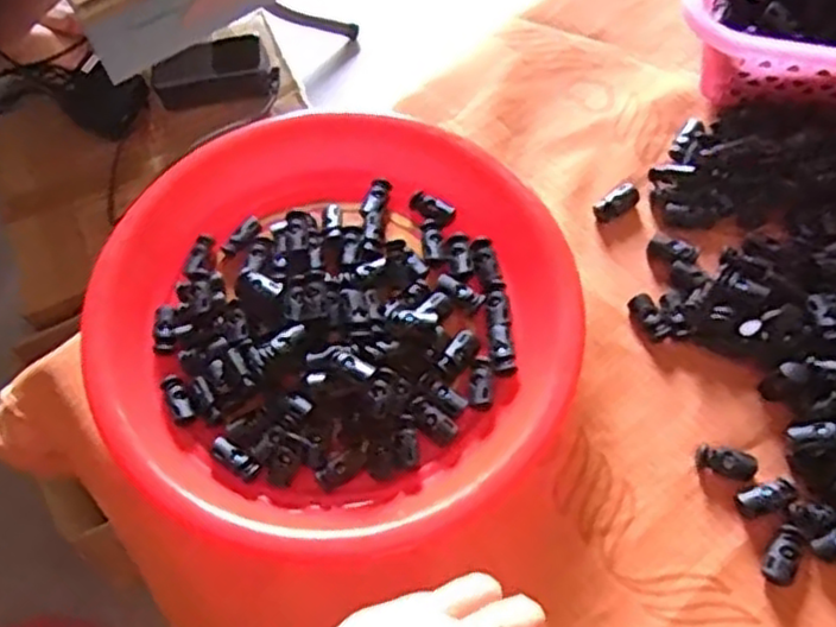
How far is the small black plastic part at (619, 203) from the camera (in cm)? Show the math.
Edge pixels: (595, 219), (637, 188)
Actual span ≈ 3.1 cm
Apparent span = √((637 - 595)² + (219 - 188)²) = 52 px
Focal length ≈ 810 px
Distance from the camera = focal length · actual span / apparent span = 810 · 3.1 / 52 = 48.3 cm
